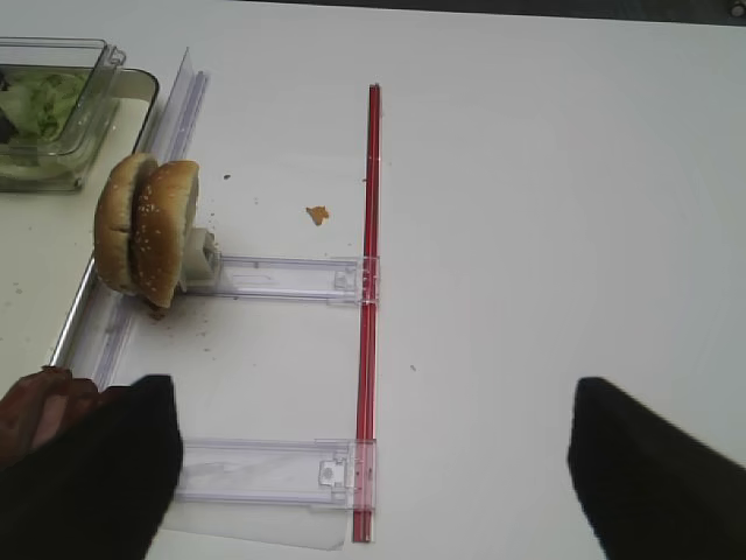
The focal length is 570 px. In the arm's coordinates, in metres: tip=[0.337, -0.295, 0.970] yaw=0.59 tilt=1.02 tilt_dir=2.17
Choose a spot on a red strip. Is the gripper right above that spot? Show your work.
Red strip: at (366, 387)
Going straight down, the gripper lands: below the image
Error right in the image ≈ -0.005 m
Error up in the image ≈ 0.107 m
Image right, in the arm's axes = (cos(yaw), sin(yaw)) = (cos(0.59), sin(0.59)) = (0.831, 0.556)
Image up, in the arm's axes = (-sin(yaw), cos(yaw)) = (-0.556, 0.831)
Move = error right * image right + error up * image up = -0.005 * (0.831, 0.556) + 0.107 * (-0.556, 0.831) = (-0.064, 0.086) m
New position = tip + move = (0.337, -0.295) + (-0.064, 0.086) = (0.273, -0.209) m
Length of the move = sqrt((-0.064)^2 + 0.086^2) = 0.107 m
Lined up (within 0.02 m)? 0.107 >= 0.02, so no
